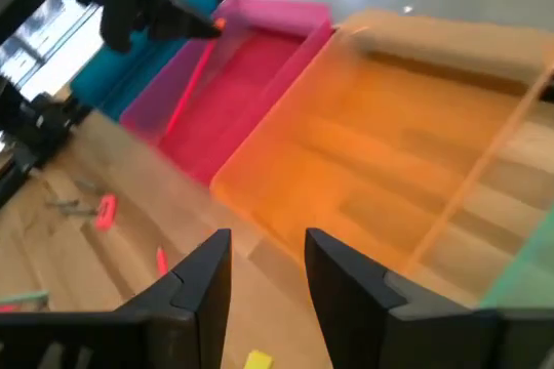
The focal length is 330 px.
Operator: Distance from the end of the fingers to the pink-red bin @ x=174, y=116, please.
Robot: 428 millimetres
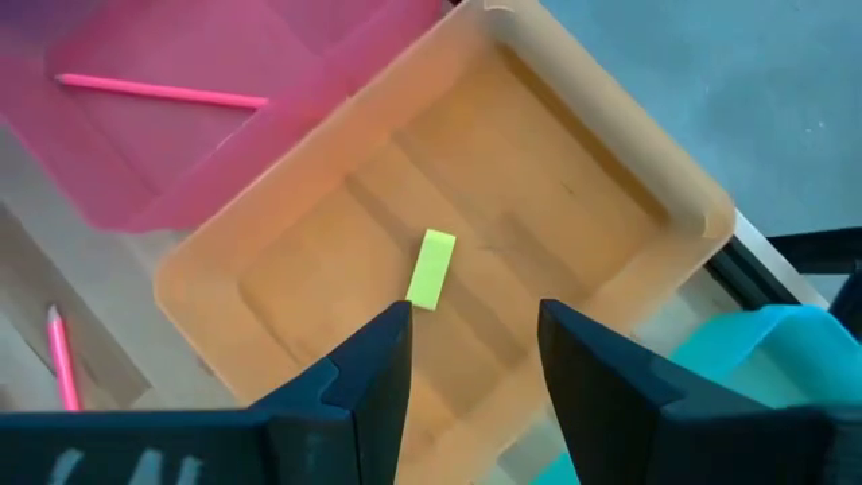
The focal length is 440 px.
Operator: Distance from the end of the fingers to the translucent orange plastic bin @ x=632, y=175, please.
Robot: 218 millimetres
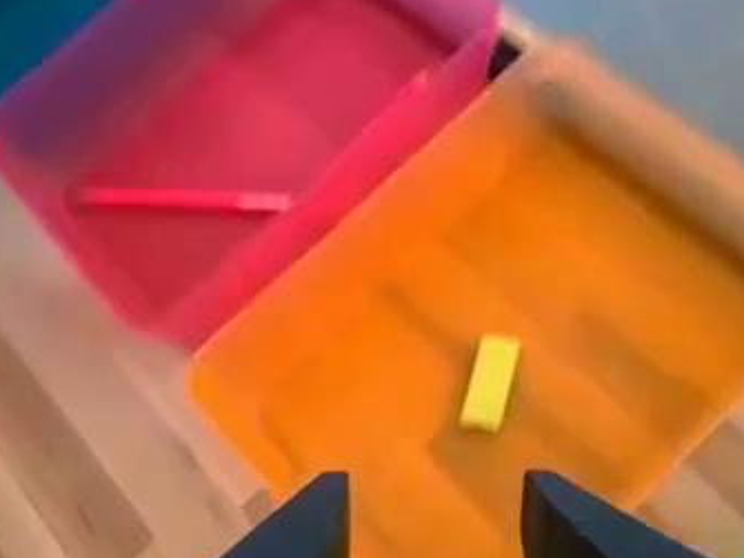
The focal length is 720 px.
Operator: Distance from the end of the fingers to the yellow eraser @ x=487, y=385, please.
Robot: 263 millimetres
